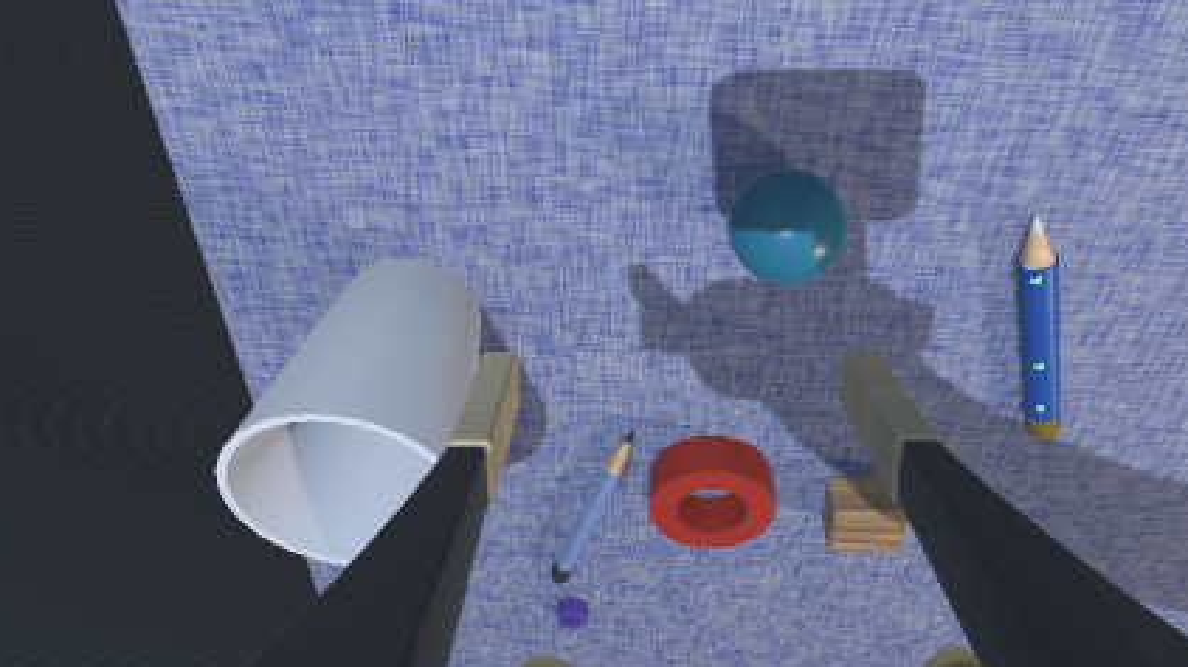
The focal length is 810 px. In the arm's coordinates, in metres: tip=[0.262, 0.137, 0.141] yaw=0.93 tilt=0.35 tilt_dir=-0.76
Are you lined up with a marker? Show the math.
Marker: at (1040, 333)
Going straight down, the gripper lands at: (675, 74)
Offset right in the picture ≈ 0.140 m
Offset up in the picture ≈ -0.096 m
Picture right, in the arm's axes = (cos(yaw), sin(yaw)) = (cos(0.93), sin(0.93)) = (0.598, 0.802)
Picture up, in the arm's axes = (-sin(yaw), cos(yaw)) = (-0.802, 0.598)
Move = offset right × picture right + offset up × picture up = 0.140 × (0.598, 0.802) + (-0.096) × (-0.802, 0.598) = (0.161, 0.055) m
Target = tip + move = (0.262, 0.137) + (0.161, 0.055) = (0.423, 0.192) m
Length of the move = √(0.161² + 0.055²) = 0.170 m
Lined up (within 0.02 m)? 0.170 ≥ 0.02, so no
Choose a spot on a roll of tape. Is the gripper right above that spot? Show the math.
Roll of tape: at (719, 510)
Going straight down, the gripper lands at: (675, 74)
Offset right in the picture ≈ 0.028 m
Offset up in the picture ≈ -0.218 m
Picture right, in the arm's axes = (cos(yaw), sin(yaw)) = (cos(0.93), sin(0.93)) = (0.598, 0.802)
Picture up, in the arm's axes = (-sin(yaw), cos(yaw)) = (-0.802, 0.598)
Move = offset right × picture right + offset up × picture up = 0.028 × (0.598, 0.802) + (-0.218) × (-0.802, 0.598) = (0.192, -0.108) m
Target = tip + move = (0.262, 0.137) + (0.192, -0.108) = (0.454, 0.029) m
Length of the move = √(0.192² + (-0.108)²) = 0.220 m
Lined up (within 0.02 m)? 0.220 ≥ 0.02, so no
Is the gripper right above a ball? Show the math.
Ball: at (786, 226)
Going straight down, the gripper lands at: (675, 74)
Offset right in the picture ≈ 0.036 m
Offset up in the picture ≈ -0.033 m
Picture right, in the arm's axes = (cos(yaw), sin(yaw)) = (cos(0.93), sin(0.93)) = (0.598, 0.802)
Picture up, in the arm's axes = (-sin(yaw), cos(yaw)) = (-0.802, 0.598)
Move = offset right × picture right + offset up × picture up = 0.036 × (0.598, 0.802) + (-0.033) × (-0.802, 0.598) = (0.048, 0.009) m
Target = tip + move = (0.262, 0.137) + (0.048, 0.009) = (0.310, 0.146) m
Length of the move = √(0.048² + 0.009²) = 0.049 m
Lined up (within 0.02 m)? 0.049 ≥ 0.02, so no
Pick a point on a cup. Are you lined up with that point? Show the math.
Cup: at (367, 378)
Going straight down, the gripper lands at: (675, 74)
Offset right in the picture ≈ -0.092 m
Offset up in the picture ≈ -0.070 m
Picture right, in the arm's axes = (cos(yaw), sin(yaw)) = (cos(0.93), sin(0.93)) = (0.598, 0.802)
Picture up, in the arm's axes = (-sin(yaw), cos(yaw)) = (-0.802, 0.598)
Move = offset right × picture right + offset up × picture up = -0.092 × (0.598, 0.802) + (-0.070) × (-0.802, 0.598) = (0.001, -0.116) m
Target = tip + move = (0.262, 0.137) + (0.001, -0.116) = (0.263, 0.021) m
Length of the move = √(0.001² + (-0.116)²) = 0.116 m
Lined up (within 0.02 m)? 0.116 ≥ 0.02, so no
